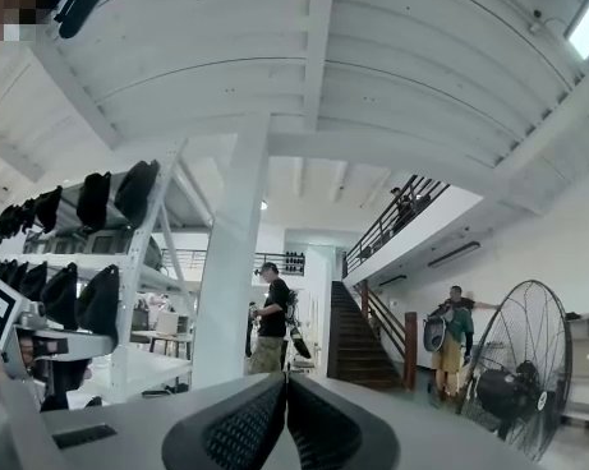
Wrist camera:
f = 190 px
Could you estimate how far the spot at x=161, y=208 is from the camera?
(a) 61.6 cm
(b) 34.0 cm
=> a
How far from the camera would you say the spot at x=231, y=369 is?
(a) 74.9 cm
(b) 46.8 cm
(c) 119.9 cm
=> a
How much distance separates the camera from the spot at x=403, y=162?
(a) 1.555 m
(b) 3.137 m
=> a
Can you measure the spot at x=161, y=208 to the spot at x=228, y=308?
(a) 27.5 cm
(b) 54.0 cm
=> b
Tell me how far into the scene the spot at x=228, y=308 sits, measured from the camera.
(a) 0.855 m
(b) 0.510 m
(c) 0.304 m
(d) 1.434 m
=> a
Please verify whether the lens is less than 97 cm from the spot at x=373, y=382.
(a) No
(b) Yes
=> a
